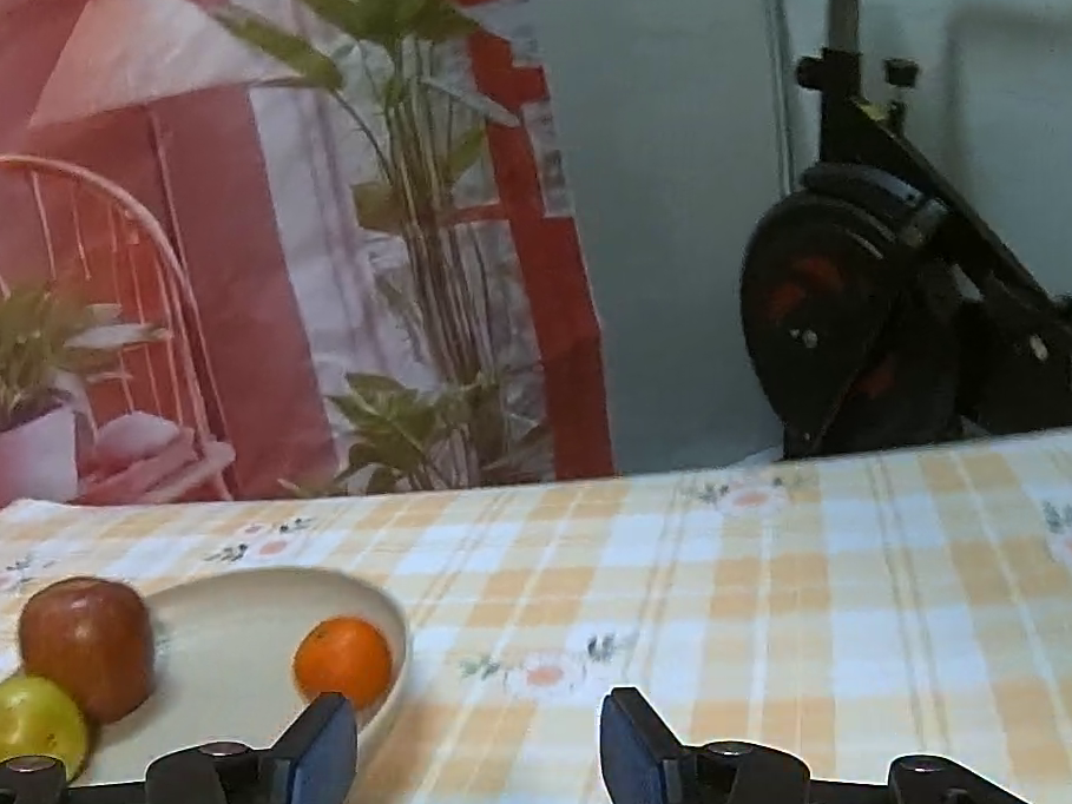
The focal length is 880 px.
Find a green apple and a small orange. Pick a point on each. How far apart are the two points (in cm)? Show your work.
Green apple: pixel (24, 712), depth ≈ 29.5 cm
Small orange: pixel (344, 654), depth ≈ 31.9 cm
Difference across the image ≈ 12.5 cm
Depth difference = 31.9 − 29.5 = 2.4 cm
Straight-line distance = √(difference across the image² + depth difference²) = √(12.5² + 2.4²) = 12.7 cm
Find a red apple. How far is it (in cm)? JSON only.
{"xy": [83, 627], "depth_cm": 32.9}
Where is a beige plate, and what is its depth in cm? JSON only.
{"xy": [234, 633], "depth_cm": 39.4}
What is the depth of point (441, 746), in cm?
30.6
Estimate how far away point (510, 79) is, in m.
0.974
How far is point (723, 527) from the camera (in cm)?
41.4
